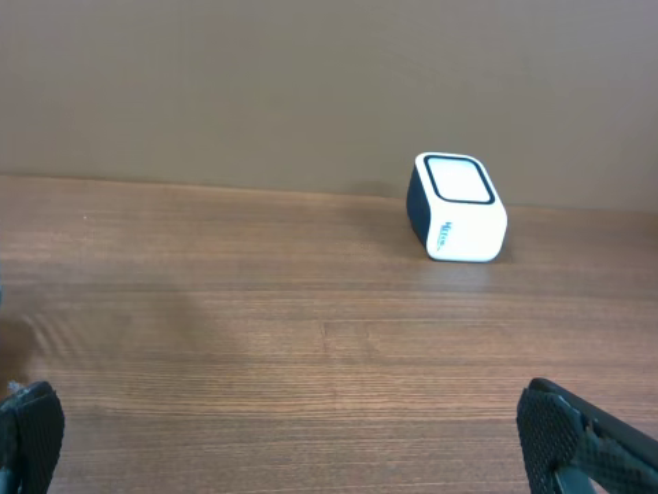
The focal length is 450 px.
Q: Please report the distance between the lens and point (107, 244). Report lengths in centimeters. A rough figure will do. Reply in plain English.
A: The distance between the lens and point (107, 244) is 45 cm.
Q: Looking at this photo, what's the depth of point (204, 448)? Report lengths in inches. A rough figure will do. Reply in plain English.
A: Along the camera's viewing axis, point (204, 448) is 11 in out.
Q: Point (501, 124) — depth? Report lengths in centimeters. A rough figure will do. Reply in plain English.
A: The z-distance from the camera to point (501, 124) is 63 cm.
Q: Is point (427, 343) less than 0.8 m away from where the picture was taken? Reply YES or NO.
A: YES
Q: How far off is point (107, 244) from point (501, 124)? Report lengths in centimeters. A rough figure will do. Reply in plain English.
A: Measured in 3D, the distance from point (501, 124) to point (107, 244) is 52 cm.
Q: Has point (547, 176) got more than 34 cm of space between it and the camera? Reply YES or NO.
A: YES
